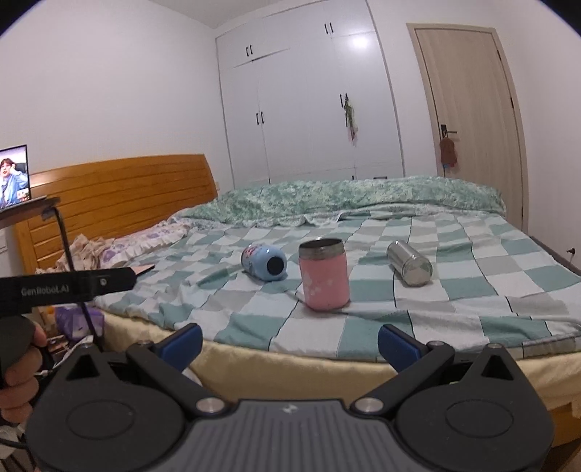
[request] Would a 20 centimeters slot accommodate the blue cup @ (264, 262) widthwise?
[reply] Yes
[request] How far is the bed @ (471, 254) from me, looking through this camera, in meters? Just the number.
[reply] 0.558
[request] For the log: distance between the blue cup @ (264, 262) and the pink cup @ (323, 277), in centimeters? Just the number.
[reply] 21.3
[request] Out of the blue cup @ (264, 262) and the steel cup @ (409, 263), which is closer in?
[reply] steel cup
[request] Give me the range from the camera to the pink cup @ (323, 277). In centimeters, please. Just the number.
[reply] 43.9
